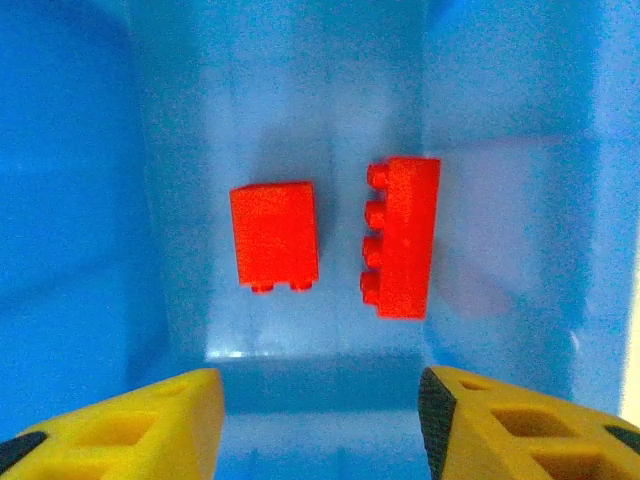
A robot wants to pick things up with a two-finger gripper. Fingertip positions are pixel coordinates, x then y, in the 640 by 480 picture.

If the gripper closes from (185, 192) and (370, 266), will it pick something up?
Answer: No

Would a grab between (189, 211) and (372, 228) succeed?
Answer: No

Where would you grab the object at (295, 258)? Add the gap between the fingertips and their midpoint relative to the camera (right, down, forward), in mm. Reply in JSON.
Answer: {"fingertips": [[219, 232], [344, 228]], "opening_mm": 55, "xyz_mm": [-15, -5, 171]}

